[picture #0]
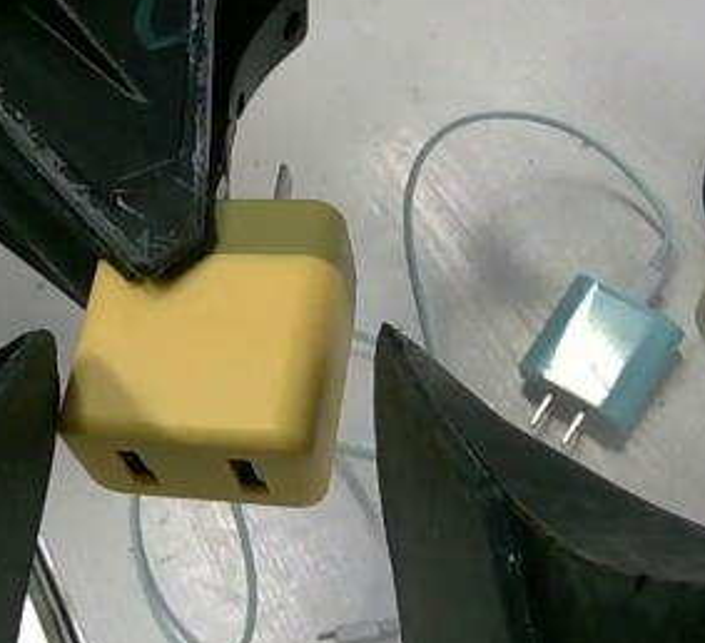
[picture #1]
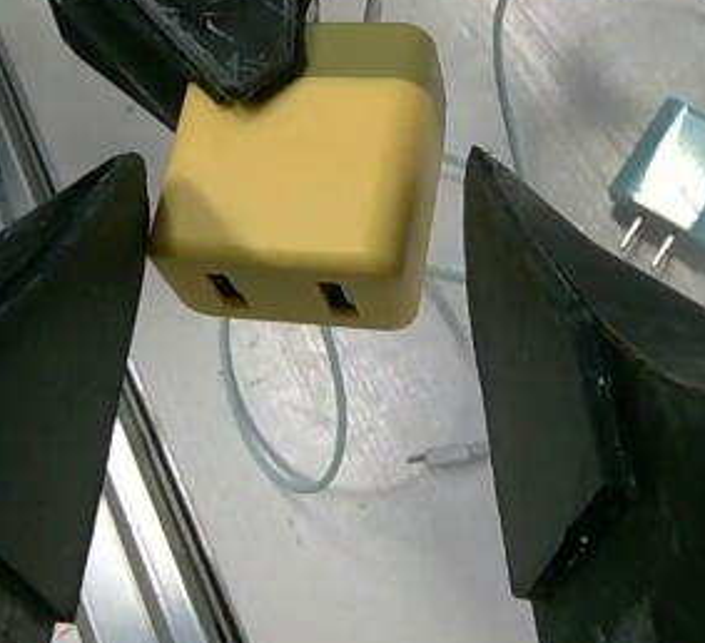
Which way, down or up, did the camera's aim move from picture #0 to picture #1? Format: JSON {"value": "down"}
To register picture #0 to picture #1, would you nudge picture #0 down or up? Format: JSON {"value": "up"}
